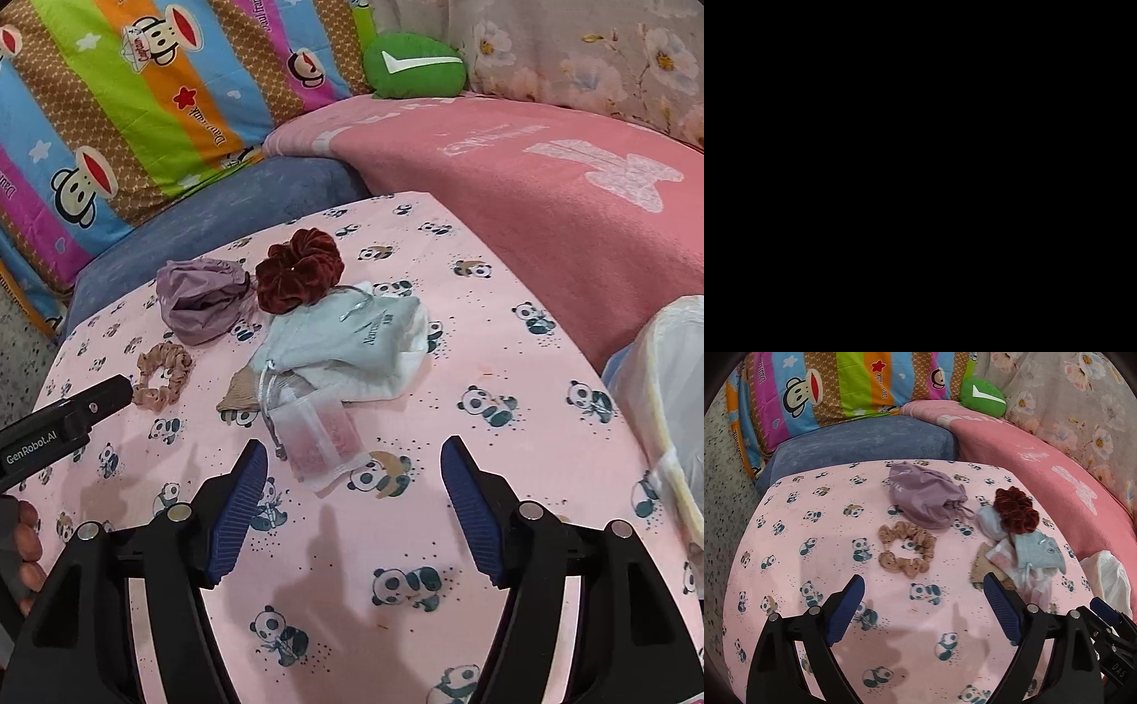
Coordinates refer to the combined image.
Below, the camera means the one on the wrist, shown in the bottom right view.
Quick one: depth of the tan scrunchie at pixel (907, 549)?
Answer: 21 centimeters
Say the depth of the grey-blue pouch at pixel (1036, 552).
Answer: 18 centimeters
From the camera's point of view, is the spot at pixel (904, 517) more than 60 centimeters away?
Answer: no
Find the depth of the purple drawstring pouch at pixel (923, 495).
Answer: 21 centimeters
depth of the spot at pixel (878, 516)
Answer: 24 centimeters
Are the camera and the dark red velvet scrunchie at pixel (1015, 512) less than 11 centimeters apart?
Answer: no
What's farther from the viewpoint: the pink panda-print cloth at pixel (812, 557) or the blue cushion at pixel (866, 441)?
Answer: the blue cushion
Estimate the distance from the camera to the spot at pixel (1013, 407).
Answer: 79 centimeters
